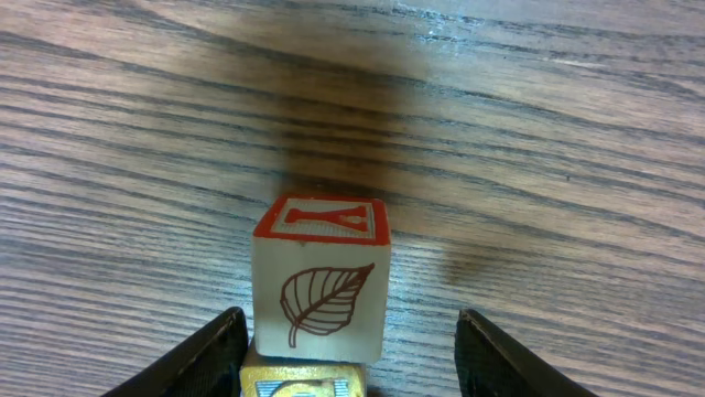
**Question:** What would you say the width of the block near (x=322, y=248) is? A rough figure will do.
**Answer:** 3 cm

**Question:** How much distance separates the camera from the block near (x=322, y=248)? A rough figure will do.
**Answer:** 7 cm

